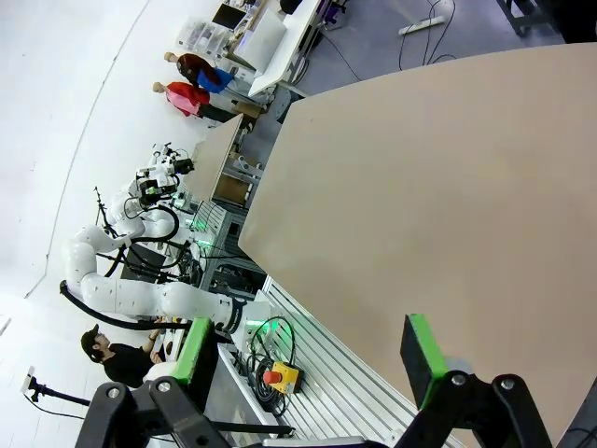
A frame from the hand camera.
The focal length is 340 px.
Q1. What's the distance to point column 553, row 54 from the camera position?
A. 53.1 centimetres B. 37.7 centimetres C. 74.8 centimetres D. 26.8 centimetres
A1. B

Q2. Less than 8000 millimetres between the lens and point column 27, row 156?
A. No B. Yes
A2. B

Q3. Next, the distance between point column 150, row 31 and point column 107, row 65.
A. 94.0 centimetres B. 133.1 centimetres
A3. A

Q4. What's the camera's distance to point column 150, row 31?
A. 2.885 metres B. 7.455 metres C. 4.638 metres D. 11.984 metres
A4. C

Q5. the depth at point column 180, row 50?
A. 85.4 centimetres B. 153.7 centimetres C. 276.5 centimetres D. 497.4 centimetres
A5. D

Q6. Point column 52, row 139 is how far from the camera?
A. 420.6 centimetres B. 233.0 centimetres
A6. A

